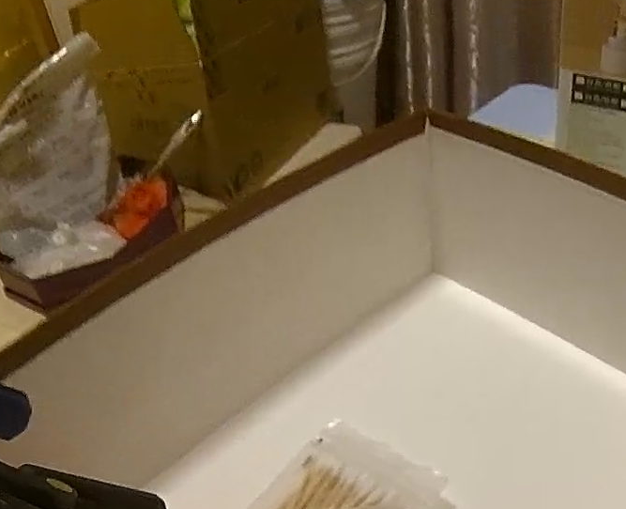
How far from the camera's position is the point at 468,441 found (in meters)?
0.340

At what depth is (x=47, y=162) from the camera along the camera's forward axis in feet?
3.452

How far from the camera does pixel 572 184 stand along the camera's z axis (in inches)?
13.30

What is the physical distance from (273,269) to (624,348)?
19.2cm

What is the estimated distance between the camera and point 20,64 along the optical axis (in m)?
1.334

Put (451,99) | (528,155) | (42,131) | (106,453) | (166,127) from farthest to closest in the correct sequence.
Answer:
1. (451,99)
2. (166,127)
3. (42,131)
4. (528,155)
5. (106,453)

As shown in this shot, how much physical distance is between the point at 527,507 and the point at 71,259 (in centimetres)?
81.4

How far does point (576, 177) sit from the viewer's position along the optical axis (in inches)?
13.19

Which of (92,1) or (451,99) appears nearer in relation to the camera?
(92,1)

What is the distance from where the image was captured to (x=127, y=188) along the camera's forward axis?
43.84 inches

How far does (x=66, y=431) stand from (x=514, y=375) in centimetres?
23.6

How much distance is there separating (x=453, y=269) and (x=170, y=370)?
194 mm

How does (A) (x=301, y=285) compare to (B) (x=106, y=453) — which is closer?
(B) (x=106, y=453)

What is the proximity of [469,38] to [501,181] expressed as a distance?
1299 mm

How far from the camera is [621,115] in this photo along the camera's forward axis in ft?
1.594

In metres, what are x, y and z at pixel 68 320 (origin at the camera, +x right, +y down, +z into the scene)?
(-0.104, 0.024, 0.288)

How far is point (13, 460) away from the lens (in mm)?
283

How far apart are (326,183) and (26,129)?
0.803 m

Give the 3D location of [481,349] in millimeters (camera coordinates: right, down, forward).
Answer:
(96, 53, 393)

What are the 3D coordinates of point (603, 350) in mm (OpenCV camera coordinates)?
(161, 49, 366)

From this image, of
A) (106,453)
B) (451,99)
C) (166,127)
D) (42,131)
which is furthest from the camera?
(451,99)

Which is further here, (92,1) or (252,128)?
(252,128)

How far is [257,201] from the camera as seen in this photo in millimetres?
339
